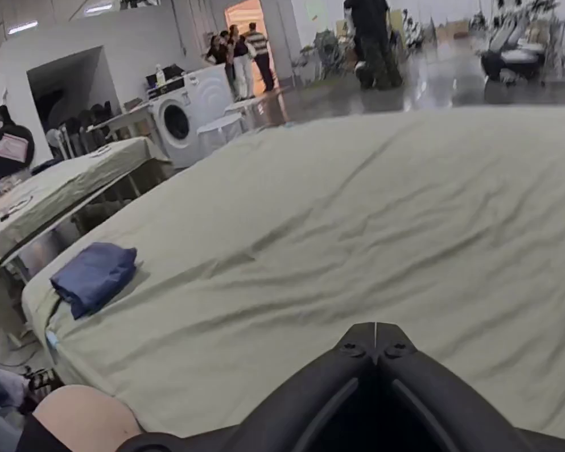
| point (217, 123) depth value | 2189 mm |
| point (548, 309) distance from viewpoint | 258 mm |
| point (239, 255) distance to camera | 562 mm |
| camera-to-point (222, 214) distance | 740 mm |
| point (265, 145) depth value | 1174 mm |
